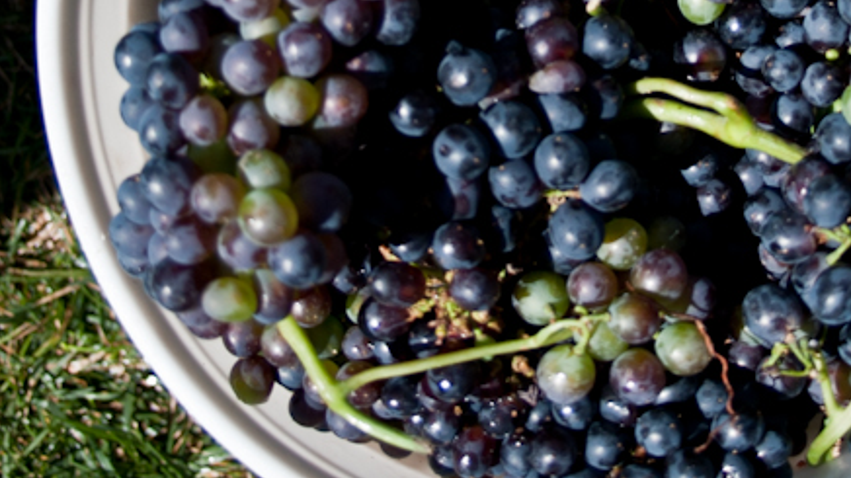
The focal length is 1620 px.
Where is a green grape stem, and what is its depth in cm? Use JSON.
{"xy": [414, 367], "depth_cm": 40.1}
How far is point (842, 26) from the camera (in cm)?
43.3
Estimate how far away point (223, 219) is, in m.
0.390
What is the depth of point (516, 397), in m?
0.443
